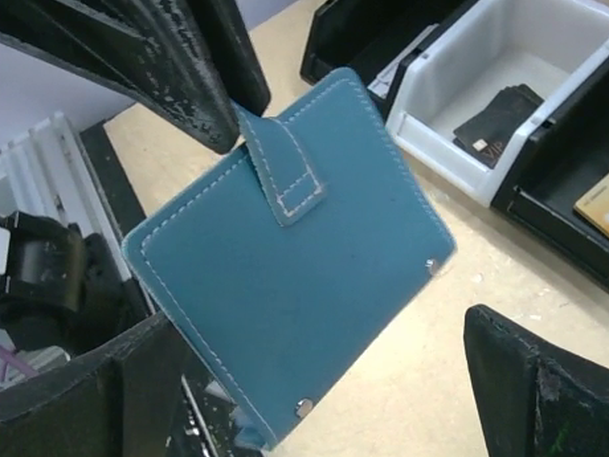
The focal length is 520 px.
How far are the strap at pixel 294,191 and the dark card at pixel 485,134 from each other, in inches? 14.6 in.
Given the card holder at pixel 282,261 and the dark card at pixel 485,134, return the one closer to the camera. The card holder.
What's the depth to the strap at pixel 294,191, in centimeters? 15.5 cm.
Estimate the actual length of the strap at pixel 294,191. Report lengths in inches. 1.3 in.
